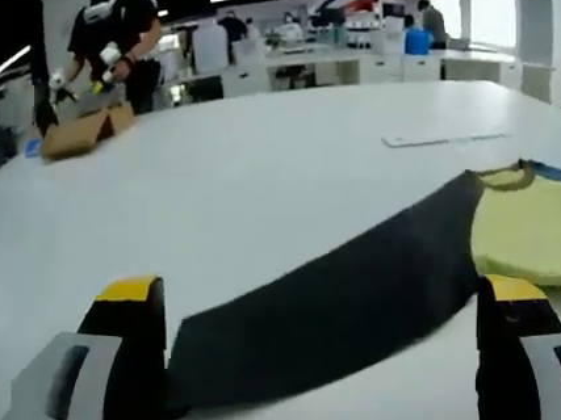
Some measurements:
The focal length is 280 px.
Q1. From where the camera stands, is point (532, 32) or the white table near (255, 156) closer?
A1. white table near (255, 156)

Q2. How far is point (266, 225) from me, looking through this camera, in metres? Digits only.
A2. 0.333

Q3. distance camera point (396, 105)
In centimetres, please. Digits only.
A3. 66.9

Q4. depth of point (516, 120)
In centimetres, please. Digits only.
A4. 48.5

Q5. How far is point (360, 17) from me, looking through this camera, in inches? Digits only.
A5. 183.9

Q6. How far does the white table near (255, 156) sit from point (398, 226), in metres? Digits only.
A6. 0.305

